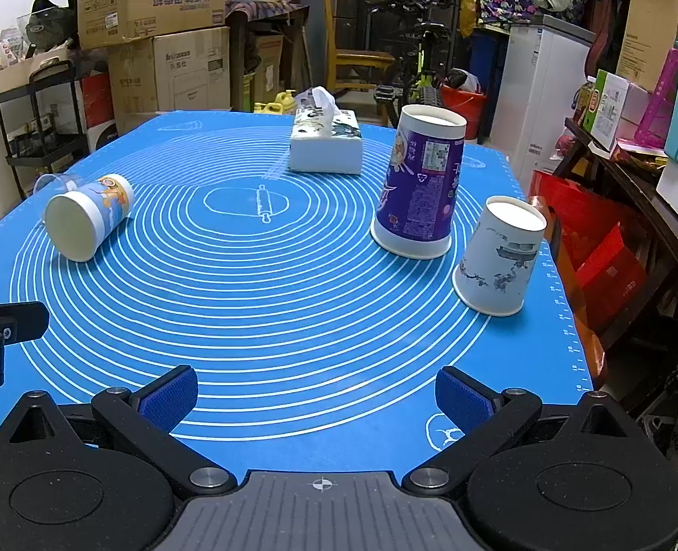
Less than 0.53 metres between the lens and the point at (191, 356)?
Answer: yep
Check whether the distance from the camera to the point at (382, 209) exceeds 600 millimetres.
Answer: nope
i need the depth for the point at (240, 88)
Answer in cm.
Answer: ~133.3 centimetres
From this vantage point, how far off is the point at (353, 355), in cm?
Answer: ~24.7 centimetres
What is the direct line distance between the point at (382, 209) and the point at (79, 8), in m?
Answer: ~1.204 metres
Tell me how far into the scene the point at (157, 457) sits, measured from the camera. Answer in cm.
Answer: ~5.9 centimetres
